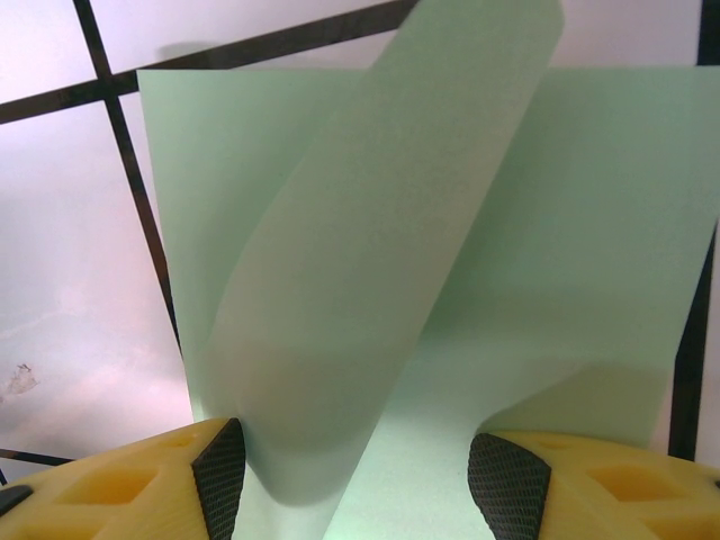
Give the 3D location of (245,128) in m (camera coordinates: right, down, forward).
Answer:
(-0.019, -0.024, 0.072)

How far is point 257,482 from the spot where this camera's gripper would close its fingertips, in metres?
0.028

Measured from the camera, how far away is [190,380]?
98 mm

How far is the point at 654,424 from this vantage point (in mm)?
70

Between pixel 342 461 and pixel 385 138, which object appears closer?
pixel 385 138

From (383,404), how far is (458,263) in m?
0.031

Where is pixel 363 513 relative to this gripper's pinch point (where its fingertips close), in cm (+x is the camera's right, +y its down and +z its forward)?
(-0.1, 1.7, 0.2)

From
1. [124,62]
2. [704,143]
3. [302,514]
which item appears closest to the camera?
[704,143]

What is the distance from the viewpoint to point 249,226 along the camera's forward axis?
0.078 metres

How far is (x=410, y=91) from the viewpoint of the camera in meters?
0.061

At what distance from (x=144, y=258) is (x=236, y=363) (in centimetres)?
2.9

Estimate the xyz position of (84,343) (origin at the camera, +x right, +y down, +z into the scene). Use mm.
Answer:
(-66, 17, 106)

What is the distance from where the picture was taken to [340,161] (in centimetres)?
6.7

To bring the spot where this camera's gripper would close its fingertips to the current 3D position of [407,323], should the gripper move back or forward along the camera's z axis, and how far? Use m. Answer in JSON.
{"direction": "back", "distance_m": 0.019}

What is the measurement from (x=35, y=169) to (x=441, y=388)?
0.303ft

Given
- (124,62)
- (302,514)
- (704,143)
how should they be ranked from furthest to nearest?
(302,514)
(124,62)
(704,143)

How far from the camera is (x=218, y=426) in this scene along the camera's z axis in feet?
0.274

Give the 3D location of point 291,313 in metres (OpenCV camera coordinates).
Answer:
(-0.012, 0.007, 0.078)

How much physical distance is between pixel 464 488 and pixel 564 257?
0.162 feet

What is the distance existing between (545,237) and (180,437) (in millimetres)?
70

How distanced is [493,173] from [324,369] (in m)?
0.044

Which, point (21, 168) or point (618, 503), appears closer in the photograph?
point (618, 503)

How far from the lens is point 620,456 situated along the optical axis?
70 millimetres

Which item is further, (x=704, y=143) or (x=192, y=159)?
(x=192, y=159)

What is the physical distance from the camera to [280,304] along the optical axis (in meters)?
0.078

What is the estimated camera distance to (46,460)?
130mm

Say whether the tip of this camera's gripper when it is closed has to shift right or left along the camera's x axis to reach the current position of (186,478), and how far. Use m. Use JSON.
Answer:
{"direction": "left", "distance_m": 0.028}
